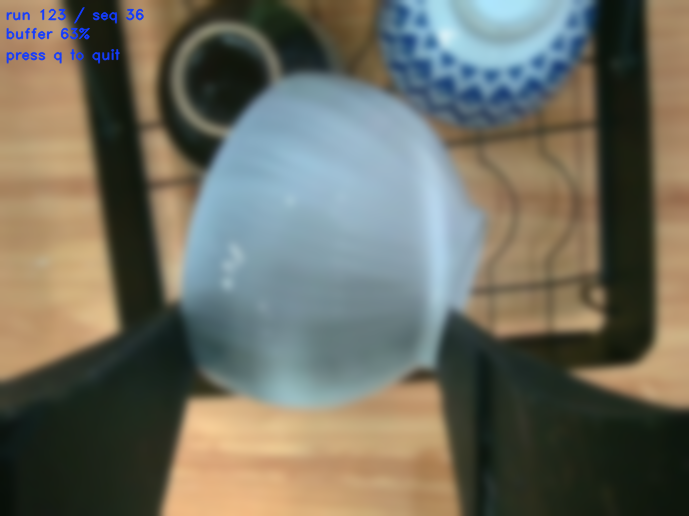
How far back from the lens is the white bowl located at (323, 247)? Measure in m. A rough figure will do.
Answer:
The camera sees the white bowl located at (323, 247) at a depth of 0.11 m.
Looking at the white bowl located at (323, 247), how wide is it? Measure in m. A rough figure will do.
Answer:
The real-world width of the white bowl located at (323, 247) is close to 0.08 m.
